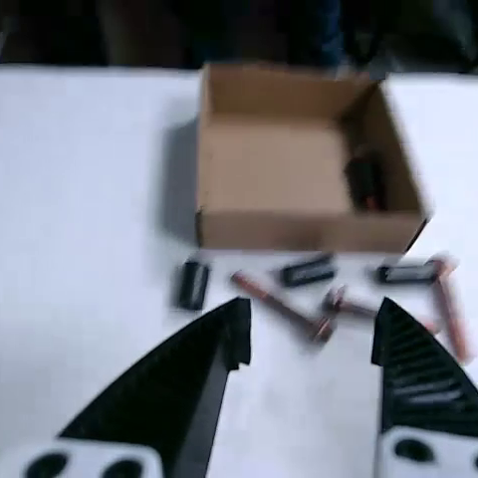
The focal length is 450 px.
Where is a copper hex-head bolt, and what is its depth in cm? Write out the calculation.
Location: (319, 331)
Edges: (239, 287), (331, 334)
Size in the image = √((331 − 239)² + (334 − 287)²) = 103 px
True size ≈ 6.8 cm
Distance from the camera = focal length × true size ÷ size in the image = 450 × 6.8 ÷ 103 = 29.7 cm
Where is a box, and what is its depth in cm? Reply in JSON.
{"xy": [275, 154], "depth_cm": 39.1}
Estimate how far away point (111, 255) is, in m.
0.307
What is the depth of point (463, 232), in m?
0.356
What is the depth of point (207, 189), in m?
0.359
